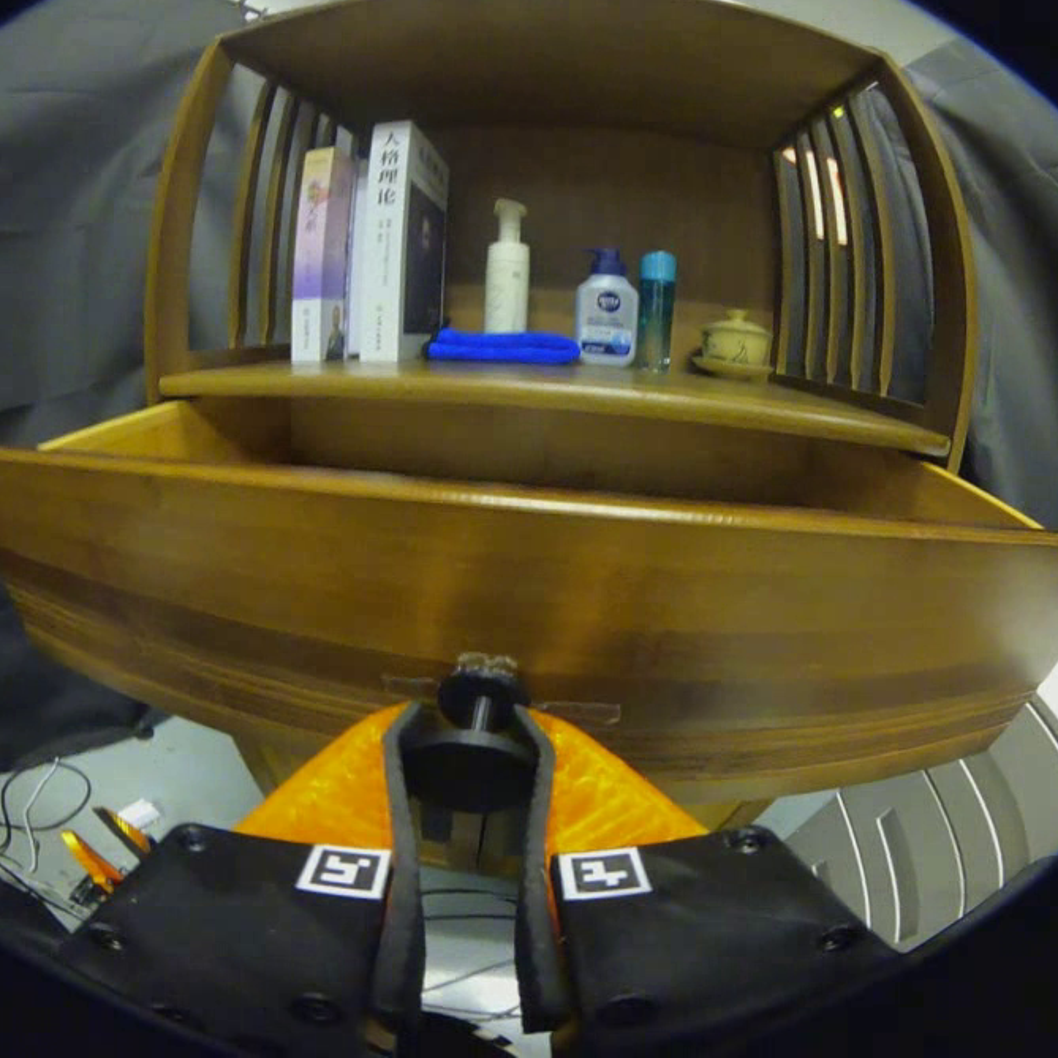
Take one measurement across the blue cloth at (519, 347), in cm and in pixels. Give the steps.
Real size ~ 13.2 cm
Opposite edges: (429, 343), (578, 350)
Size in the image = sqrt((578 - 429)**2 + (350 - 343)**2) = 149 px
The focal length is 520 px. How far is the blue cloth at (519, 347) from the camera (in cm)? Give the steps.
Depth = focal length * real size / size in the image = 520 * 13.2 / 149 = 46.1 cm
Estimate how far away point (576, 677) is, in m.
0.156
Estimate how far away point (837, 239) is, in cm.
34.0
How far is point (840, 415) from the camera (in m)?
0.259
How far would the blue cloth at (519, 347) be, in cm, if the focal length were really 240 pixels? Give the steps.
Depth = focal length * real size / size in the image = 240 * 13.2 / 149 = 21.3 cm
